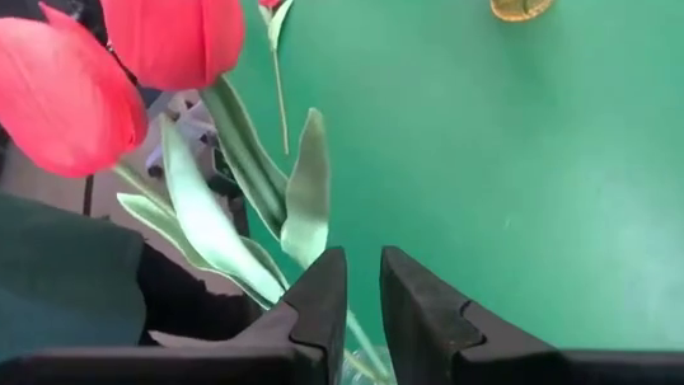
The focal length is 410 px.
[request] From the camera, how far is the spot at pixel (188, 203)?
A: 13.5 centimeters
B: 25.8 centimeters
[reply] A: 13.5 centimeters
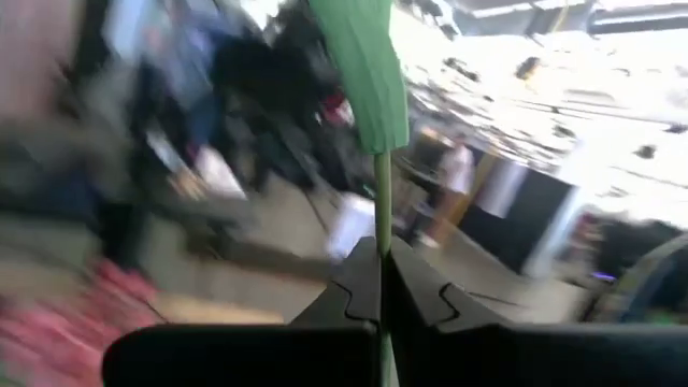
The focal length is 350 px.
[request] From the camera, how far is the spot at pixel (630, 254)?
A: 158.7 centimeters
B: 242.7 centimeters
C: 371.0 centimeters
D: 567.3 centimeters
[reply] B: 242.7 centimeters
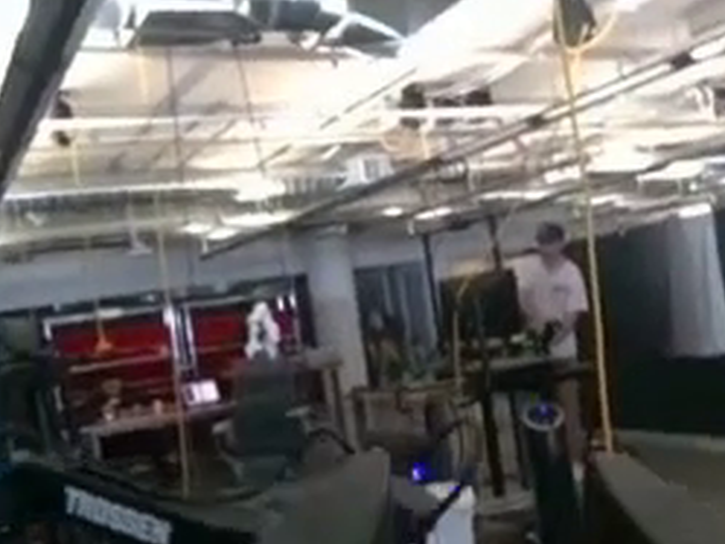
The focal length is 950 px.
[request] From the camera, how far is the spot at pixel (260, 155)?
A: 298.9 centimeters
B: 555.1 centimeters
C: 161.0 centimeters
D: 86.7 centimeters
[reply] B: 555.1 centimeters
